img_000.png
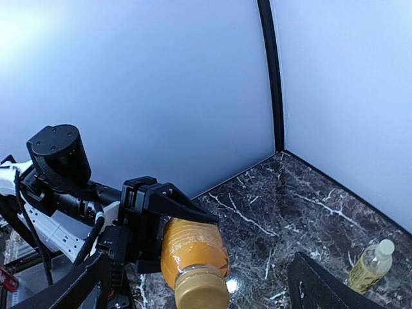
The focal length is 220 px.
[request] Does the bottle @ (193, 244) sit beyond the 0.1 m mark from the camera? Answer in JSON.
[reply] {"estimate": true}
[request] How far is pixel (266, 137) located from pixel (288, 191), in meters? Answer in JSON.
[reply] {"estimate_m": 0.264}
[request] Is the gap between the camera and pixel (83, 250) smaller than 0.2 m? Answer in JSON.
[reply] {"estimate": true}
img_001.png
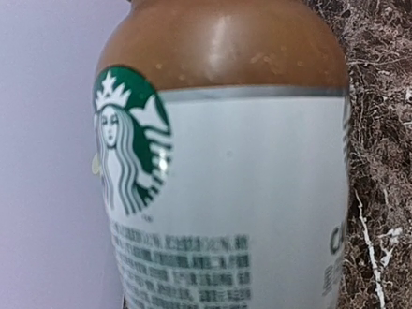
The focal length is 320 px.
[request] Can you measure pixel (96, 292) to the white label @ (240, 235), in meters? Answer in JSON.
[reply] {"estimate_m": 0.646}
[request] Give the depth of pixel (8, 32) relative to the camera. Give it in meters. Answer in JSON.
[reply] {"estimate_m": 0.545}
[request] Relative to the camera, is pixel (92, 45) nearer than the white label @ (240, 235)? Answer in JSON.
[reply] {"estimate": false}
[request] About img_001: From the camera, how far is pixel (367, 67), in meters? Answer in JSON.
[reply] {"estimate_m": 0.374}
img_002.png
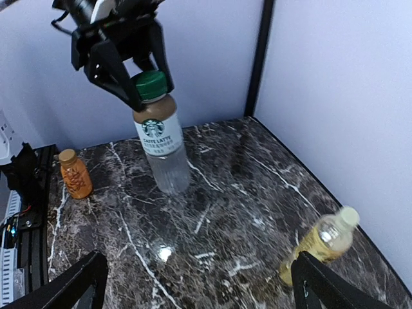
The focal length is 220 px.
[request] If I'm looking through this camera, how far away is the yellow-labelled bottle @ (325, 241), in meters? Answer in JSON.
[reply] {"estimate_m": 0.249}
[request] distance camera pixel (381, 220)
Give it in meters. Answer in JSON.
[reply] {"estimate_m": 0.405}
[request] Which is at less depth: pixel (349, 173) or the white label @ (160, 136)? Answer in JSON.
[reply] {"estimate": "white label @ (160, 136)"}
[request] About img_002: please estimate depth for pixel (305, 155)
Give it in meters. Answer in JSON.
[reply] {"estimate_m": 0.638}
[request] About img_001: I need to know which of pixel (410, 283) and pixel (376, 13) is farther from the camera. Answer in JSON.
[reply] {"estimate": "pixel (376, 13)"}
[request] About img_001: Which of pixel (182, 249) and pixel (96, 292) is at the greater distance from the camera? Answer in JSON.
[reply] {"estimate": "pixel (96, 292)"}
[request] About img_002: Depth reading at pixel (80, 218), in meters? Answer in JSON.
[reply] {"estimate_m": 0.428}
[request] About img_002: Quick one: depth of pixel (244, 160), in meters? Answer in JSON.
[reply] {"estimate_m": 0.621}
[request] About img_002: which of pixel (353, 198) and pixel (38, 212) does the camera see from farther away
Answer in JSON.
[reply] {"estimate": "pixel (353, 198)"}
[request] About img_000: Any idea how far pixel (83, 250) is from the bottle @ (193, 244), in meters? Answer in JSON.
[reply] {"estimate_m": 0.089}
